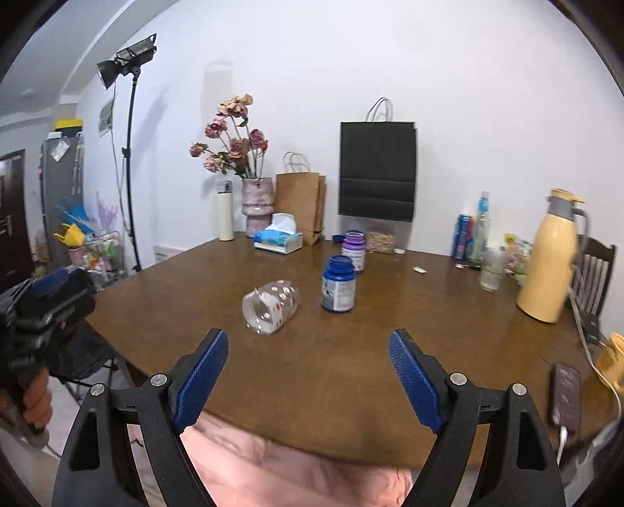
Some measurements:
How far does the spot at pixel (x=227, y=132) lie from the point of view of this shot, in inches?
35.6 inches.
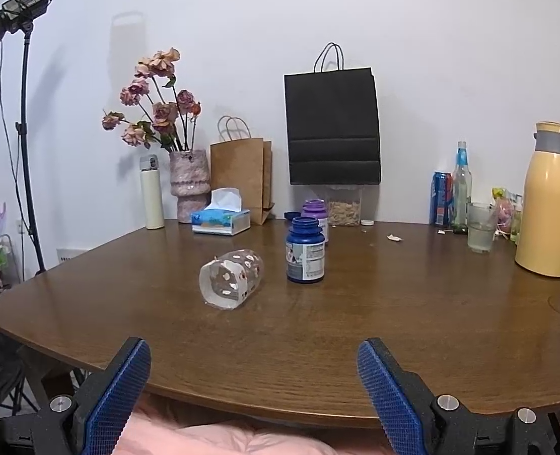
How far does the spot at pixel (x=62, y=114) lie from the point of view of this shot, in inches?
44.3 inches.
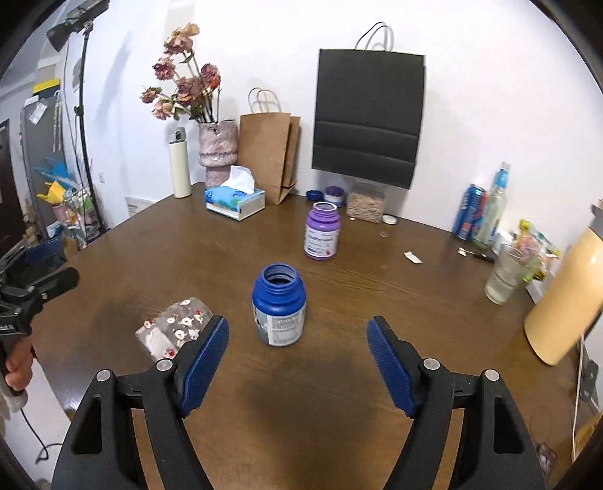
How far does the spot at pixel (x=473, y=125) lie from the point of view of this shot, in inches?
16.0 inches.
